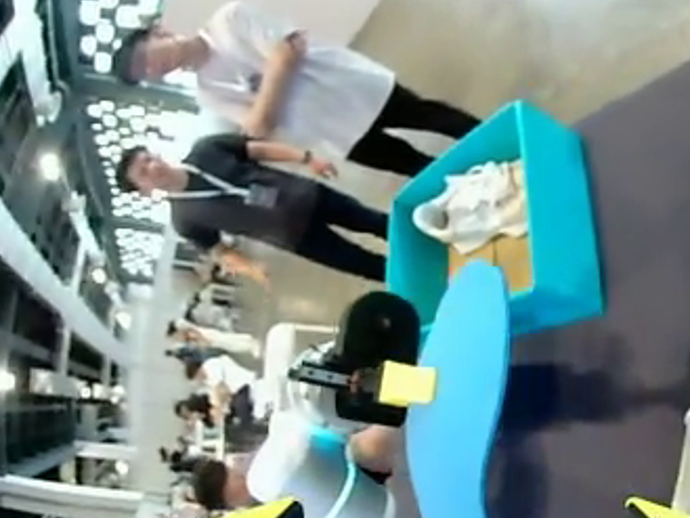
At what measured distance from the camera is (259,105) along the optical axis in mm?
1530

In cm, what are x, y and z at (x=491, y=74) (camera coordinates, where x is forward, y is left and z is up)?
(237.4, -78.8, 113.1)

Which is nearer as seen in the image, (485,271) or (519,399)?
(485,271)

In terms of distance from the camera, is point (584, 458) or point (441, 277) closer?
point (584, 458)

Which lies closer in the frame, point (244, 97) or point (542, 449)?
point (542, 449)

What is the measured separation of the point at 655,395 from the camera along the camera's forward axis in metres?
0.40

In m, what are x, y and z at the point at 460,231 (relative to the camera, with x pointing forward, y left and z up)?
(0.740, -0.195, 0.049)

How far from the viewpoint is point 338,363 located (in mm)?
337

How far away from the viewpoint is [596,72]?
1.61 m

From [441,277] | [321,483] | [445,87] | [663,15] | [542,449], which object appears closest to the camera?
[321,483]

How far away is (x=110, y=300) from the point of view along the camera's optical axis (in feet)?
21.89

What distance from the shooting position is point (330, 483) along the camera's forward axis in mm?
444

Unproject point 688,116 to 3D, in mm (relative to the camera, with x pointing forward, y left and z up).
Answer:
(436, -429, 219)

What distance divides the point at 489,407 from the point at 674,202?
436mm

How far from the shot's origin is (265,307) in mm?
5861

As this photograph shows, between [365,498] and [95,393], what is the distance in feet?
24.16

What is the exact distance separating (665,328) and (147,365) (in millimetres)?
7221

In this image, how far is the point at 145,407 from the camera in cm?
627.5

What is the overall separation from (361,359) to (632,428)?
357 millimetres

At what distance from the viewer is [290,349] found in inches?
91.25

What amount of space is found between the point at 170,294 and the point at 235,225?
18.474 ft

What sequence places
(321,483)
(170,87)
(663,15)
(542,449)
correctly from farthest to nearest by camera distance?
1. (170,87)
2. (663,15)
3. (542,449)
4. (321,483)

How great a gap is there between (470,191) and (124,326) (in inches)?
285.93
